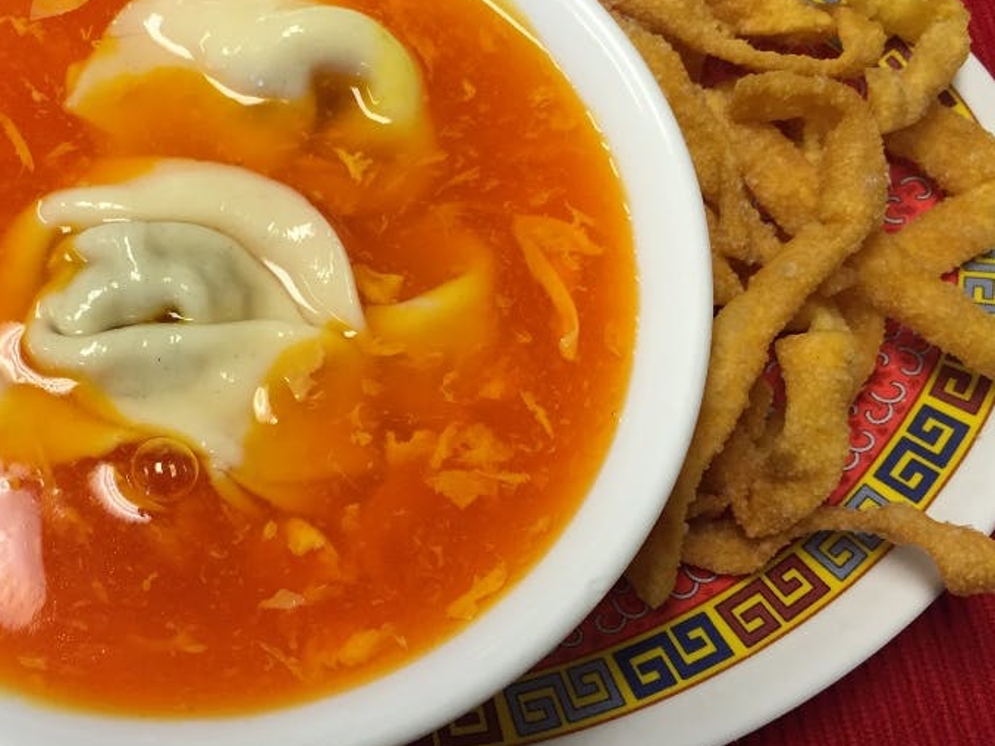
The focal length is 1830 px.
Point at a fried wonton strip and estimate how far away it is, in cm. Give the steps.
Pixel: (772, 285)
Opposite edges: (649, 602), (847, 87)
Span in pixels = sqrt((847 - 649)**2 + (602 - 87)**2) = 552 px
Physical span ~ 8.5 cm
Distance = focal length * physical span / span in pixels = 1830 * 8.5 / 552 = 28.2 cm
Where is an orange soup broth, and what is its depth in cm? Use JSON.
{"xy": [355, 439], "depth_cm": 25.5}
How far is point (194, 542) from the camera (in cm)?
24.9
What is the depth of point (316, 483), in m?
0.25
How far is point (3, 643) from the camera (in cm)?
24.3
